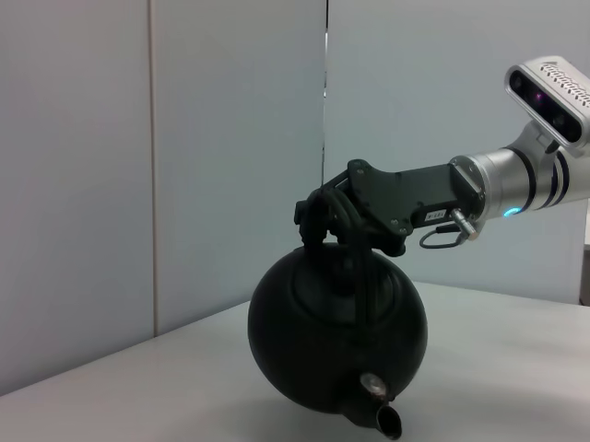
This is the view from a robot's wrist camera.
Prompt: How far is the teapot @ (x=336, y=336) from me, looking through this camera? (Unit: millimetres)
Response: 351 mm

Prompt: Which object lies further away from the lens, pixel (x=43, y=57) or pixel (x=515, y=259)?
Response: pixel (x=515, y=259)

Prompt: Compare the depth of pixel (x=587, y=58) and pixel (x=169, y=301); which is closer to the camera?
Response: pixel (x=169, y=301)

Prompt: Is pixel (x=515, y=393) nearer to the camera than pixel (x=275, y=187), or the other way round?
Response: pixel (x=515, y=393)

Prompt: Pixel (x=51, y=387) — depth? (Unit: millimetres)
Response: 496 mm

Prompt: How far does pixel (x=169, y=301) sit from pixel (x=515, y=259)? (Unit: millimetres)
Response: 503 mm

